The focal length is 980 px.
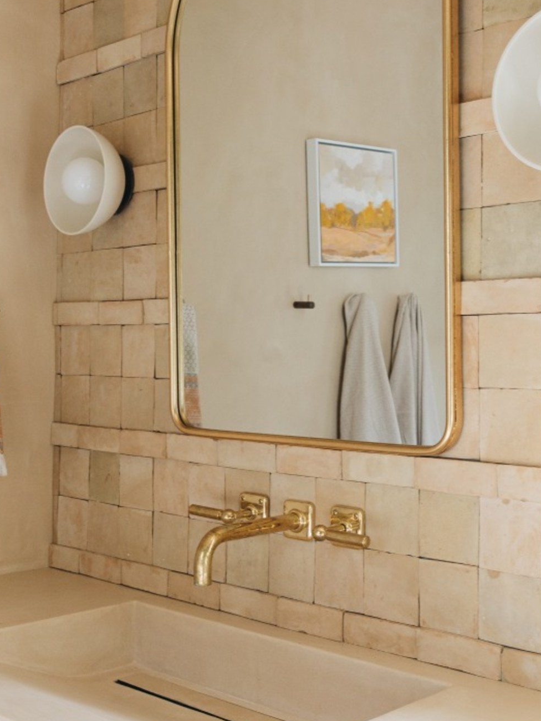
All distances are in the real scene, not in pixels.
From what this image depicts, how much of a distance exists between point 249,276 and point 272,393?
22 centimetres

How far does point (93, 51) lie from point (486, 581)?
4.58ft

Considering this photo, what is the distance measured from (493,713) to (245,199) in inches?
37.7

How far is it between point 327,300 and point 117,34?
85 cm

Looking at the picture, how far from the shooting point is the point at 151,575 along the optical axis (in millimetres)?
1998

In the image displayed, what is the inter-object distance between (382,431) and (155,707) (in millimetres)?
604

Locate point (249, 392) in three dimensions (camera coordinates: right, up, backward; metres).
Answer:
(-0.04, -0.06, -1.80)

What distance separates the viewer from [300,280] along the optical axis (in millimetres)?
1698

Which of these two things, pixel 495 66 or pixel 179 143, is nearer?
pixel 495 66

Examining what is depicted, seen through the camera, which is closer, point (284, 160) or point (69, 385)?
point (284, 160)

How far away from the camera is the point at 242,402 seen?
1.81 meters

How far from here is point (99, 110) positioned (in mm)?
2125

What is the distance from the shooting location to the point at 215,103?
1.85 metres

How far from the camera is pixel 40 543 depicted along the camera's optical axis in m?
2.22

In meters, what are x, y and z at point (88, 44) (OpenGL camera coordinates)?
(-0.40, 0.70, -2.16)

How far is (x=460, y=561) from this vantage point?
4.96ft

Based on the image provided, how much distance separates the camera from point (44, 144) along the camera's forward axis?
2.22 metres

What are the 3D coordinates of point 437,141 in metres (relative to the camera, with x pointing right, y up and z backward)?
(0.26, 0.34, -1.51)

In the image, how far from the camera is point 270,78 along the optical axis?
1.74 metres

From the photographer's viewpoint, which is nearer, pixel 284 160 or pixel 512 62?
pixel 512 62

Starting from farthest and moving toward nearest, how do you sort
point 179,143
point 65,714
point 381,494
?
1. point 179,143
2. point 381,494
3. point 65,714

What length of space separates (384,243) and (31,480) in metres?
1.06

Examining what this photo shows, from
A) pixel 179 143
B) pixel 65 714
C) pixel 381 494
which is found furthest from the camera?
pixel 179 143
